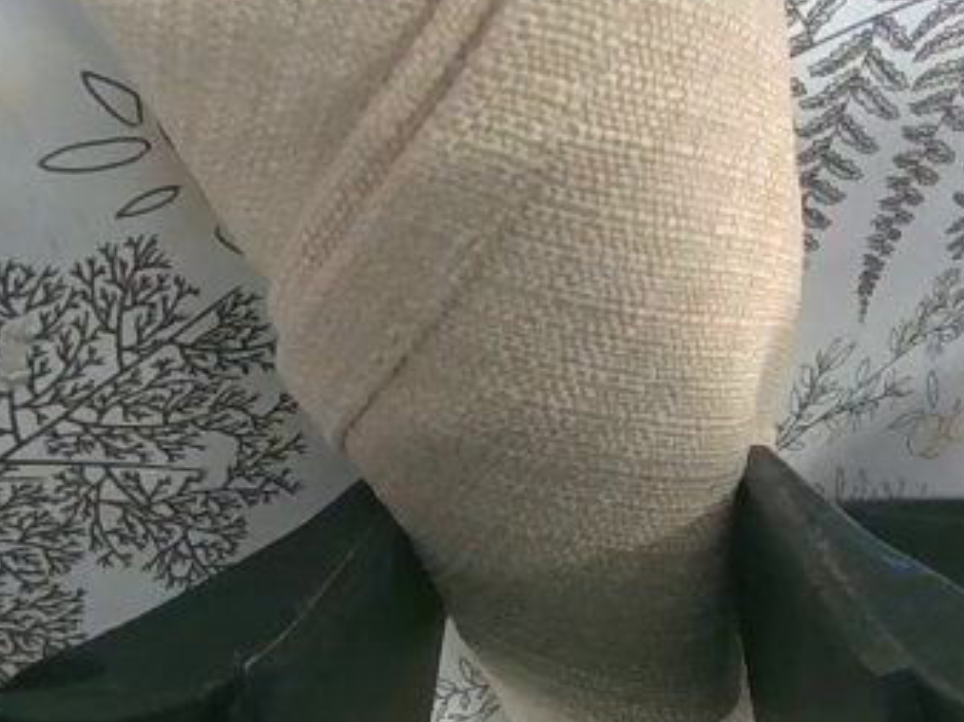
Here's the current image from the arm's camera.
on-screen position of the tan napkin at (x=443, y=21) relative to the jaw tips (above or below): Above
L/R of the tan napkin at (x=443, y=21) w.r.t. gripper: Left
